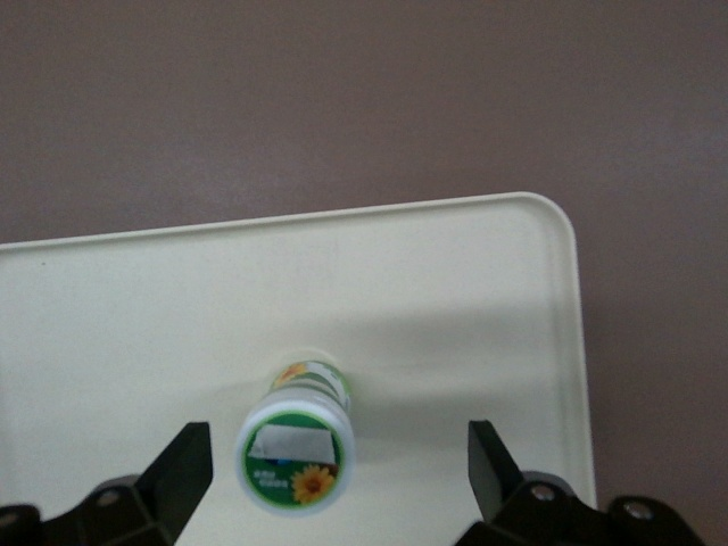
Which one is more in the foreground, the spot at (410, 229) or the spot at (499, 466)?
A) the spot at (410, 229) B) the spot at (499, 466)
B
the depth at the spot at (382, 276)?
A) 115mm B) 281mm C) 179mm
B
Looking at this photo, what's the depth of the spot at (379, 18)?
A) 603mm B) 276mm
B
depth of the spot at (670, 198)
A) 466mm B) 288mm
B
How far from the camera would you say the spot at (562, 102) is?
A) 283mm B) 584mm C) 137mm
A
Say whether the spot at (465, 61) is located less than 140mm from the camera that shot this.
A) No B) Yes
A
